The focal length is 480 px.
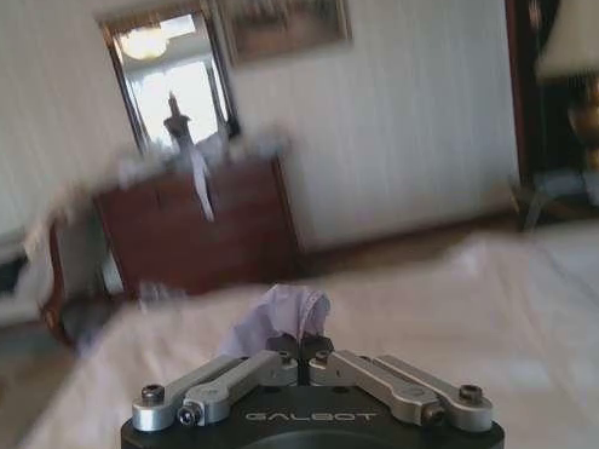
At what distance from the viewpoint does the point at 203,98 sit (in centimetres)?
313.4

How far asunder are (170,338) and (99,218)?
1.853 meters

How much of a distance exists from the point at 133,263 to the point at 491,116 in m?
2.559

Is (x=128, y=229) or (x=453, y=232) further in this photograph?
(x=453, y=232)

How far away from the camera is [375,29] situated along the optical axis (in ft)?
10.166

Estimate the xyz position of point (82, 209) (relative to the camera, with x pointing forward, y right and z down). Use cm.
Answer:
(276.0, -129.8, -8.7)

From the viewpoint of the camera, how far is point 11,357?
2.858 meters

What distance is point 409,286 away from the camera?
4.479ft

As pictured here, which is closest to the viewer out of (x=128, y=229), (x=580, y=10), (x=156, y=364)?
(x=156, y=364)

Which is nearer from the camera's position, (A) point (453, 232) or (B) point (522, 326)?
(B) point (522, 326)

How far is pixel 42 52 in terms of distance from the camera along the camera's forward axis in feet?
10.033

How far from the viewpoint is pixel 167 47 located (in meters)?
3.040

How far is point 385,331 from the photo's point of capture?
114.0cm

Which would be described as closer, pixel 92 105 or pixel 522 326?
pixel 522 326

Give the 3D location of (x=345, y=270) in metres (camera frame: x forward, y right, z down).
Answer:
(3.148, 0.299, 0.306)

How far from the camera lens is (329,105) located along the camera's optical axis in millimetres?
3221

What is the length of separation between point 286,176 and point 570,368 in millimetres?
2630

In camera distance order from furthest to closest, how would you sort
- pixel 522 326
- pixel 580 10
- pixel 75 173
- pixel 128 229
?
pixel 75 173 → pixel 128 229 → pixel 580 10 → pixel 522 326

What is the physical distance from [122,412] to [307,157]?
251.5cm

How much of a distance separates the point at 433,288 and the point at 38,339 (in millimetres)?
2783

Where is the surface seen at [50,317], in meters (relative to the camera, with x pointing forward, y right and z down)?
(2.744, -1.502, 0.563)

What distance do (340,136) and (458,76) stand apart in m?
0.851

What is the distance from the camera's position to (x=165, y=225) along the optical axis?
9.472ft
